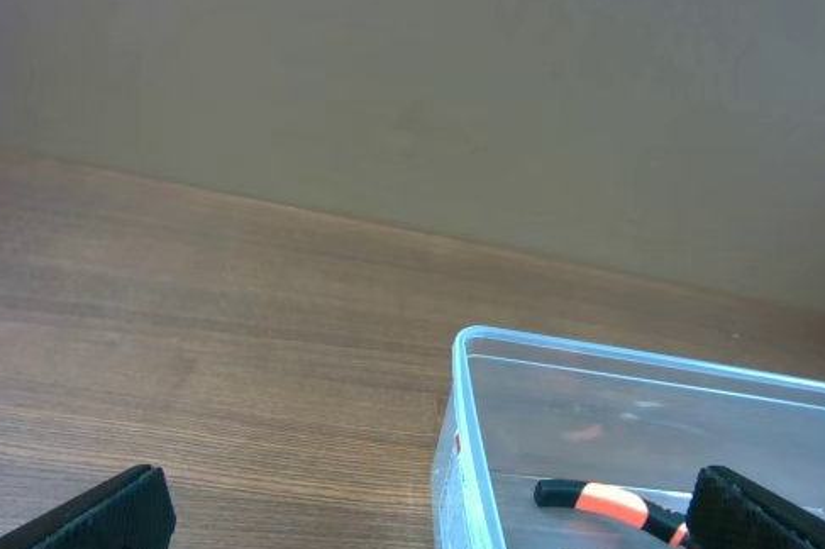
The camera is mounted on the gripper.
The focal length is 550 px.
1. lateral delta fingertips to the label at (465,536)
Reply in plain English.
The left/right gap between the gripper fingers and the label at (465,536) measures 0.5in to the right.
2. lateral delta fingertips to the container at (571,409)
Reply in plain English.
The left/right gap between the gripper fingers and the container at (571,409) measures 3.2in to the right.
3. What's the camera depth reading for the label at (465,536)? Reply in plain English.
From the lens, the label at (465,536) is about 8.6in away.
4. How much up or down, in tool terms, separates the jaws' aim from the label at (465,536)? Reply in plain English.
In the gripper frame, the vertical correction needed to align with the label at (465,536) is 4.2in down.
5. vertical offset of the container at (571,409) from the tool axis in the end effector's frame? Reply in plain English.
The gripper's vertical error to the container at (571,409), expressed in its own frame, is 5.1in down.
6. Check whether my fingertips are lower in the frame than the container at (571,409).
Yes.
